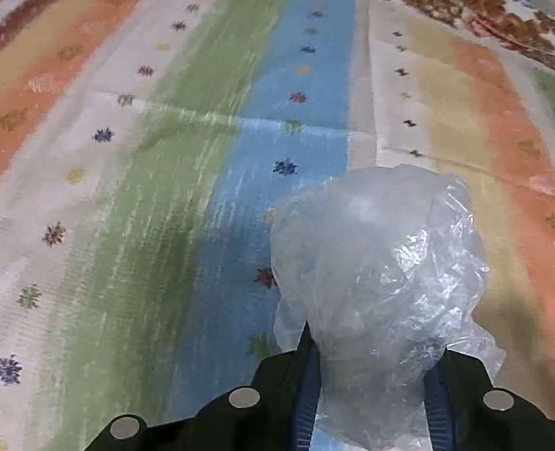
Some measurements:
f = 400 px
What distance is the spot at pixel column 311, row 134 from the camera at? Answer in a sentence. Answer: The camera sees the spot at pixel column 311, row 134 at a depth of 0.413 m.
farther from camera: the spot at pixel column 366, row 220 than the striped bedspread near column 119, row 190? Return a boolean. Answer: false
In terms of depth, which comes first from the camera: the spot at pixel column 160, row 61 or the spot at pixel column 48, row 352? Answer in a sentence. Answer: The nearer to the camera, of the spot at pixel column 160, row 61 and the spot at pixel column 48, row 352, is the spot at pixel column 48, row 352.
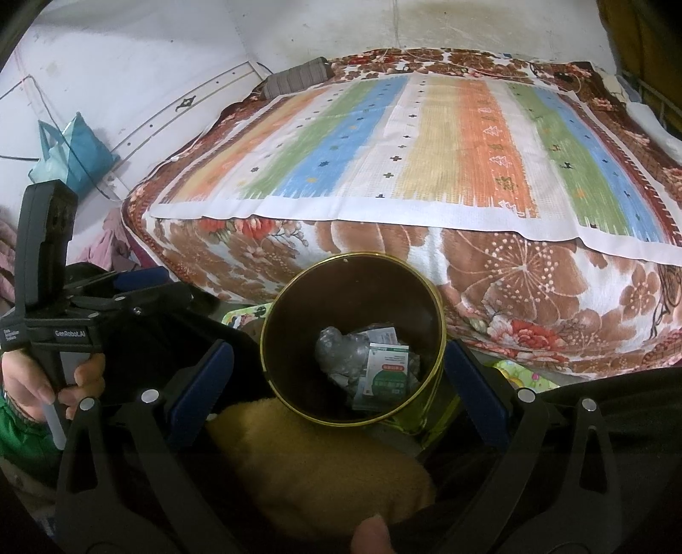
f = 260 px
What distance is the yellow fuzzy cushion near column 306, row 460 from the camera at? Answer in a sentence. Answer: The camera sees the yellow fuzzy cushion near column 306, row 460 at a depth of 0.245 m.
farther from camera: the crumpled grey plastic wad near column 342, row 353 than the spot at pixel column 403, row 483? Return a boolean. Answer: true
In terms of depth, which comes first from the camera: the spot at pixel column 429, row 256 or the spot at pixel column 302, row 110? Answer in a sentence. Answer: The nearer to the camera, of the spot at pixel column 429, row 256 and the spot at pixel column 302, row 110, is the spot at pixel column 429, row 256.
